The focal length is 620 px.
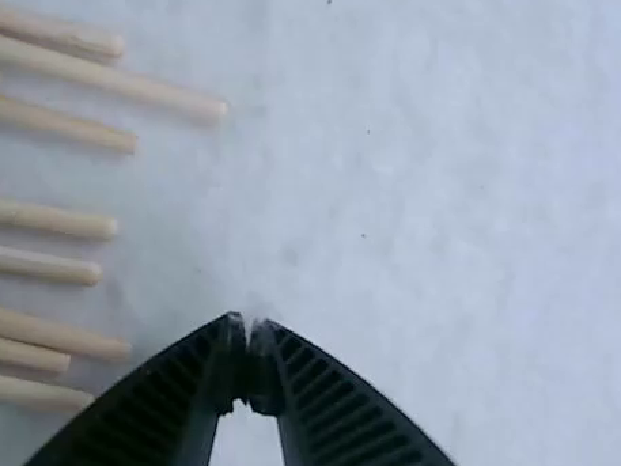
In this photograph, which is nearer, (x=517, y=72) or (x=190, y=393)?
(x=190, y=393)

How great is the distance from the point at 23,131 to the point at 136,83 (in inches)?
1.04

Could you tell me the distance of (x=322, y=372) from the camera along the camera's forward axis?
0.366 feet

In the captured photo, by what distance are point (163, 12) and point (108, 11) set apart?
1.2cm

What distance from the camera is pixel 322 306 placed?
0.146 metres

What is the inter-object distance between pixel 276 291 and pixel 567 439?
8.5 cm

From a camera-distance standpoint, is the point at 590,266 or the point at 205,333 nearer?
the point at 205,333

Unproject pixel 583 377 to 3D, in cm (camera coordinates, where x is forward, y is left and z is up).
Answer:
(16.5, -7.1, -3.8)

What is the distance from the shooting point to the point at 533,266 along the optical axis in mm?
164

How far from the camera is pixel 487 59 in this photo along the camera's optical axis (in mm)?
167

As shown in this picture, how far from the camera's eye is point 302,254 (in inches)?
5.74

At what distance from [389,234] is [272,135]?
1.47 inches

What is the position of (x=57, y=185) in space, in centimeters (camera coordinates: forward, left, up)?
(13.0, 5.4, 1.0)

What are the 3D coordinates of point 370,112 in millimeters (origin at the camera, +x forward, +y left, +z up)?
(155, -15, 30)

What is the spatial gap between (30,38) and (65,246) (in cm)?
4.6

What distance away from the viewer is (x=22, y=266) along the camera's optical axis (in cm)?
12.5

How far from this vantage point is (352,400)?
0.104m

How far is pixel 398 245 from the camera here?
0.504ft

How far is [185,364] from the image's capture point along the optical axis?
0.369ft

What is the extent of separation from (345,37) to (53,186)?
7.8cm
